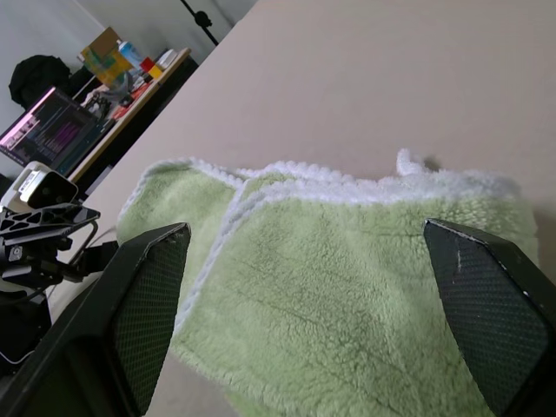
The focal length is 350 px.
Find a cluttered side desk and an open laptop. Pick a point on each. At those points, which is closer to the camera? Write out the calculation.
Cluttered side desk: at (131, 88), depth: about 128.0 cm
Open laptop: at (51, 128), depth: about 112.8 cm
Depths: 112.8 < 128.0
Closer: open laptop
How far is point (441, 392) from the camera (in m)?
0.090
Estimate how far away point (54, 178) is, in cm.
33.3
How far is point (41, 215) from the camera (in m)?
0.292
